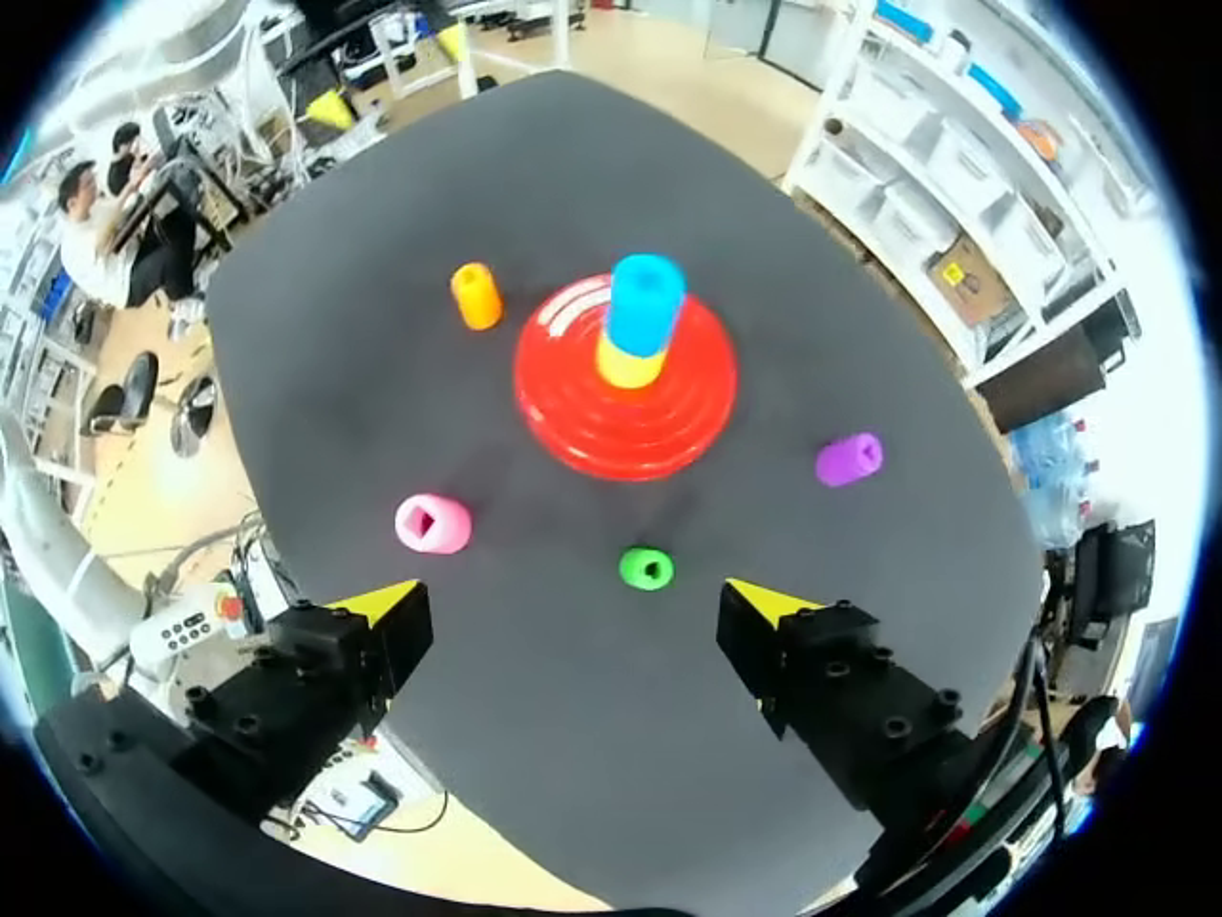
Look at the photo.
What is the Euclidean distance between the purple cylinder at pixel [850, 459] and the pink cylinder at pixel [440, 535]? Roughly 296 millimeters in a straight line.
